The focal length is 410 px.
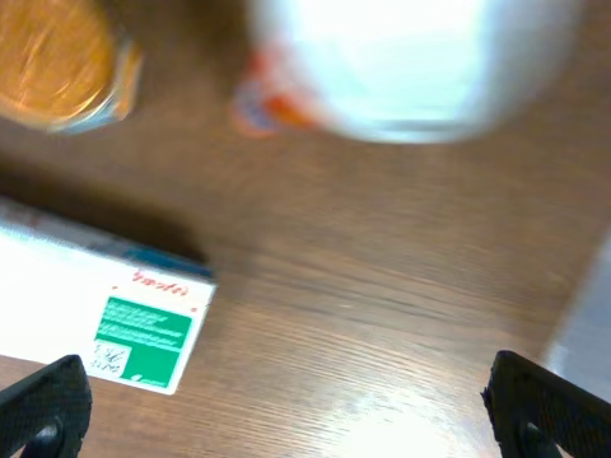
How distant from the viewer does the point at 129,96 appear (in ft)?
0.508

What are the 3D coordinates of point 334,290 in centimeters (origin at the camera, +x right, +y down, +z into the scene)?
(1.4, 3.0, 20.4)

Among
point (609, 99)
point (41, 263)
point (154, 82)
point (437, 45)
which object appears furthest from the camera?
point (609, 99)

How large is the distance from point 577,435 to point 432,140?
154mm

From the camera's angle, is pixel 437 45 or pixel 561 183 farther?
pixel 561 183

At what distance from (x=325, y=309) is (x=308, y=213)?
49mm

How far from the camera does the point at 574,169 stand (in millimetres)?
223

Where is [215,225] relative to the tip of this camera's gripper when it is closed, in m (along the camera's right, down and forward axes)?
(-0.037, -0.035, 0.090)

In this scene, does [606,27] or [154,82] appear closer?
[154,82]

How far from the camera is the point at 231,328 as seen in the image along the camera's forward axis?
0.196 m

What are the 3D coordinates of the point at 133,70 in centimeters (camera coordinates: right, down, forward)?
(-6.7, -6.1, 15.7)

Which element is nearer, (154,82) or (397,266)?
(154,82)

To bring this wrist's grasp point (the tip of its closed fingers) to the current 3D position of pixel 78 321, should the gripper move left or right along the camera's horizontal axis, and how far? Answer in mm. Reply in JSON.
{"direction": "left", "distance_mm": 81}

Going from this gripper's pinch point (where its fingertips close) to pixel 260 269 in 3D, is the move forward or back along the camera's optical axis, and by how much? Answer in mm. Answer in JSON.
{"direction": "forward", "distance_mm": 99}

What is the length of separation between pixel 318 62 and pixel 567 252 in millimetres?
171

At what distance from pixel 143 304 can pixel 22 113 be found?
0.251 ft

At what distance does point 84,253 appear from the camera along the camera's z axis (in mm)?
148

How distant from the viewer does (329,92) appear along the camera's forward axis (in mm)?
186

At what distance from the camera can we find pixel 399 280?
0.693 feet

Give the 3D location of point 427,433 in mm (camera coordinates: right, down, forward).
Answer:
(69, 115, 234)

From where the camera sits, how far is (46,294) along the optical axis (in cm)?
14.7

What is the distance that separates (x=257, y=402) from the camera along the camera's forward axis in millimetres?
207

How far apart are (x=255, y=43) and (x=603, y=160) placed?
0.636 ft

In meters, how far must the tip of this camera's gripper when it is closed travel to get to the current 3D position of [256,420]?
0.132

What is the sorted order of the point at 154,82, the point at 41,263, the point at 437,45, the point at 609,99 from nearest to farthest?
the point at 41,263 → the point at 154,82 → the point at 437,45 → the point at 609,99

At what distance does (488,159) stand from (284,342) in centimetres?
13.7

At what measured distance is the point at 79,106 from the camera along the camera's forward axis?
120mm
